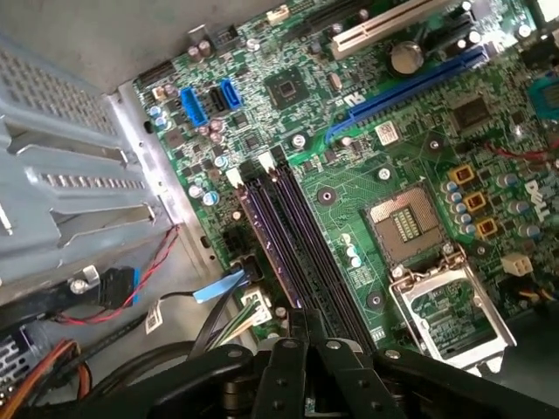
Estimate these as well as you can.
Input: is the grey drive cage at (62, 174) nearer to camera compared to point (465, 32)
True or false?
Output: true
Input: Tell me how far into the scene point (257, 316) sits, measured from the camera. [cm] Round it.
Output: 20 cm
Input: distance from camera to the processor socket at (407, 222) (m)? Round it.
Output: 0.22 m
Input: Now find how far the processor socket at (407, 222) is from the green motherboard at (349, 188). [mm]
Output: 43 mm
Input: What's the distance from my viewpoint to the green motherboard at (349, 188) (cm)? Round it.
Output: 22 cm
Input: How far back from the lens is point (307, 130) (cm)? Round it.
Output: 22 cm
